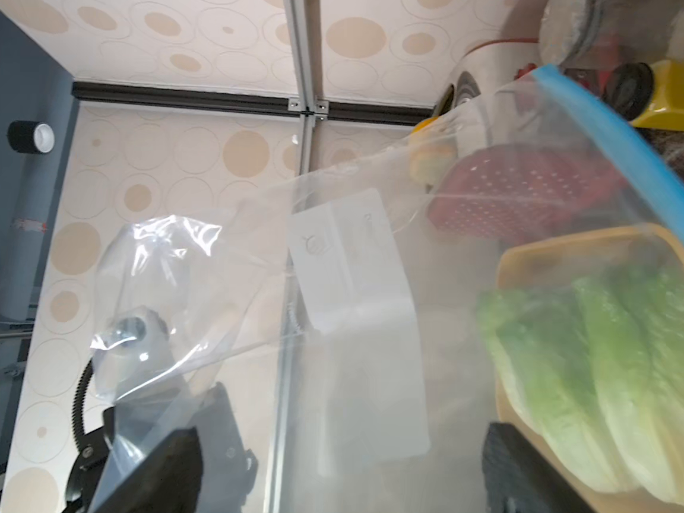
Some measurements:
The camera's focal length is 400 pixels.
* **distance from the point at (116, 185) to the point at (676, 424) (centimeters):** 96.9
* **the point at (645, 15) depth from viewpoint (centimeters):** 29.8
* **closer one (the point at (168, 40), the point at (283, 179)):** point at (168, 40)
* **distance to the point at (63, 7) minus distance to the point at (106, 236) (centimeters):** -22.3
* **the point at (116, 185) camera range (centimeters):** 86.6
